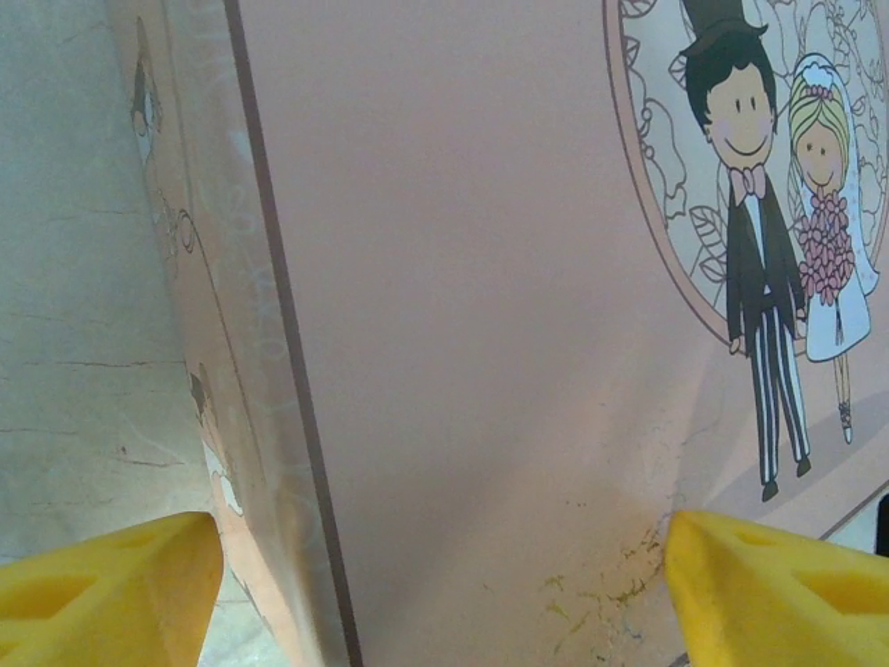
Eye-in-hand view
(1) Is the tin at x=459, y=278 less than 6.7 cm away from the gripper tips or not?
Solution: Yes
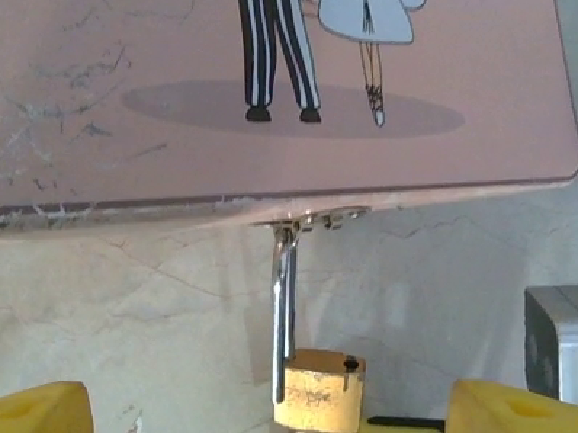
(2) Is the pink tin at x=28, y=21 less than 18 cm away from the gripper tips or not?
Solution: Yes
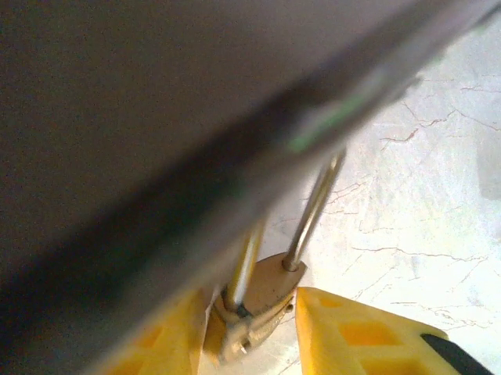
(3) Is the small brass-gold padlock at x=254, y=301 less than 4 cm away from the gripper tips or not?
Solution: Yes
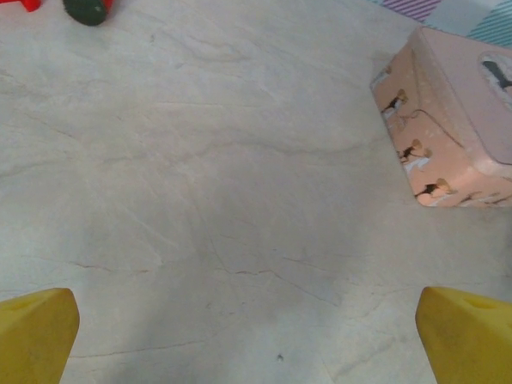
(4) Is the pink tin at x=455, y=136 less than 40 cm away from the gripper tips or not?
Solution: Yes
